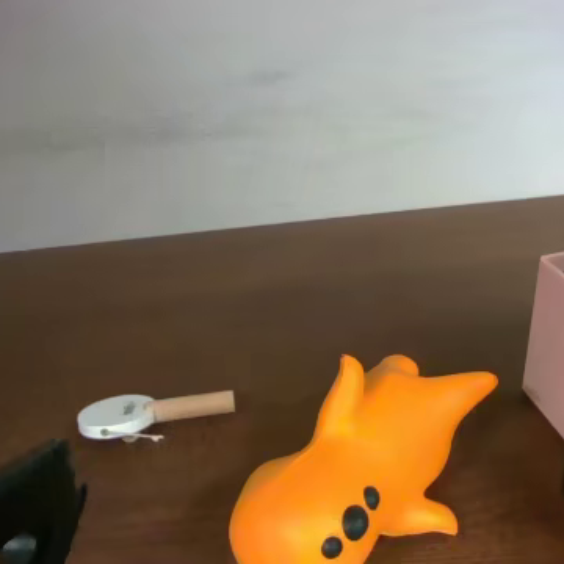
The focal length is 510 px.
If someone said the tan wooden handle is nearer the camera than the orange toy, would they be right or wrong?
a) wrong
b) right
a
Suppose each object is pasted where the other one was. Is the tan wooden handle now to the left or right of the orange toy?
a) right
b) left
a
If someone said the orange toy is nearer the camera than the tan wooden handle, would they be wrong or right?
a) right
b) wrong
a
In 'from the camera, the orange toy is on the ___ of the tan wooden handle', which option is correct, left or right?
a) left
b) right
b
